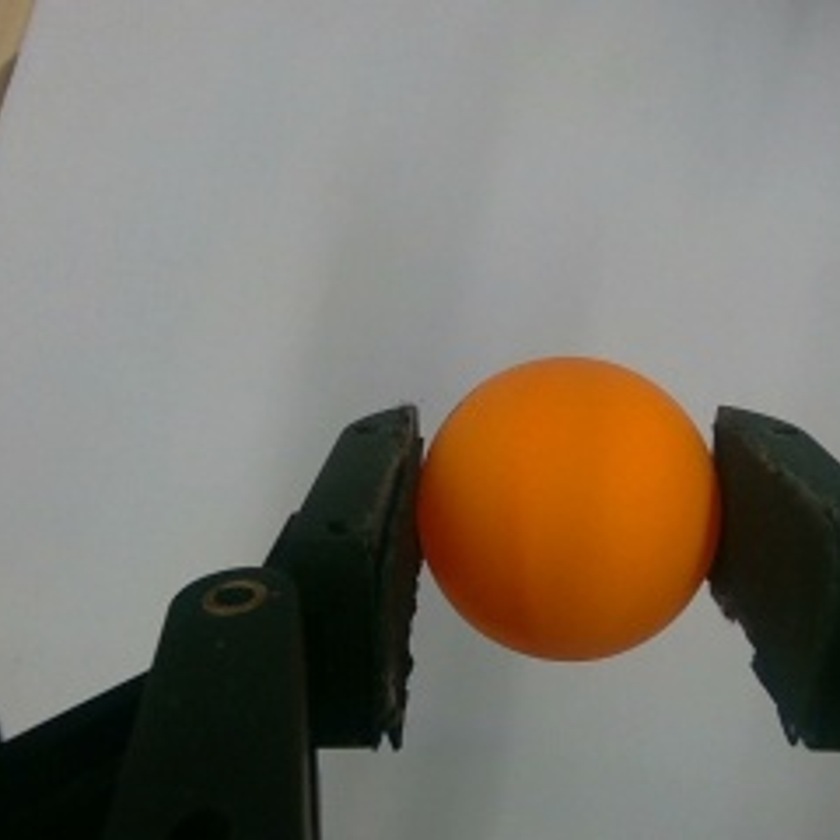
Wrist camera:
> Looking at the orange ball, how wide is it (centimeters)? Round it. Answer in JSON.
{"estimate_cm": 3}
